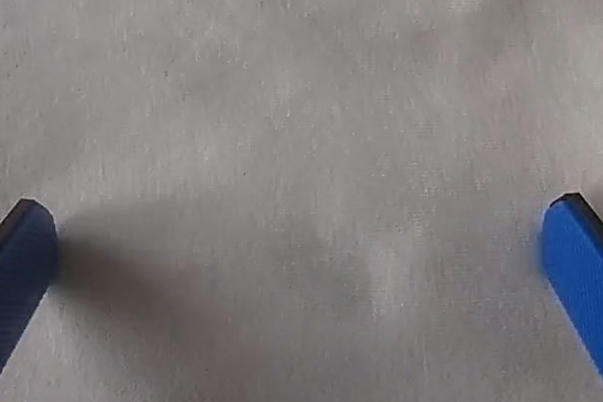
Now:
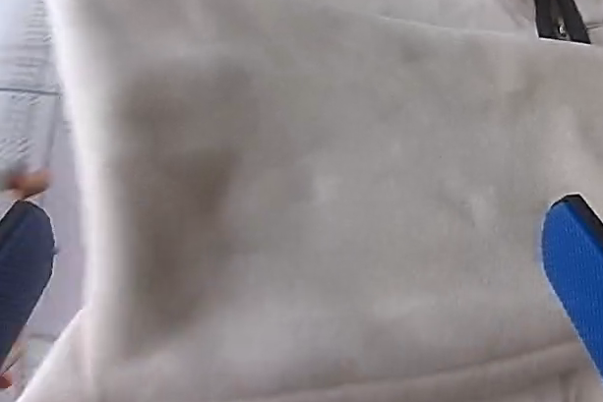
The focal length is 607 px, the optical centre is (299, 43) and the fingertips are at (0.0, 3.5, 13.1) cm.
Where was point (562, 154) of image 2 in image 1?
[591, 118]
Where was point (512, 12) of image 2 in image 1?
out of view
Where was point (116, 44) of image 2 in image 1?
out of view
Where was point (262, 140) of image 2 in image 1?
out of view
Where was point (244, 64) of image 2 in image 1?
out of view
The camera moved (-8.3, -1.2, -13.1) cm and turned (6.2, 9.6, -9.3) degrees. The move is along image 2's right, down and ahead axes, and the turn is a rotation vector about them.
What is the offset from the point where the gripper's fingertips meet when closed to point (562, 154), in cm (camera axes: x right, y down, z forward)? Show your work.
In image 1: (591, 118)
Lens distortion: too large to triangulate
Depth by eye ≈ 25.2 cm
Right of the camera ≈ 11.8 cm
Down from the camera ≈ 5.0 cm
From the fingertips = (right, down, depth) − fingertips = (11.8, 5.0, 25.2) − (0.0, 3.5, 13.1) = (11.8, 1.5, 12.1) cm
Would closing now pinch that exact spot? no
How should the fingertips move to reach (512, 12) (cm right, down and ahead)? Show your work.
In image 1: out of view, so can't triangulate
Depth by eye ≈ 31.8 cm
Right of the camera ≈ 11.7 cm
Down from the camera ≈ -1.7 cm
From the fingertips = (right, down, depth) − fingertips = (11.7, -1.7, 31.8) − (0.0, 3.5, 13.1) = (11.7, -5.2, 18.7) cm
Would closing now pinch that exact spot? no
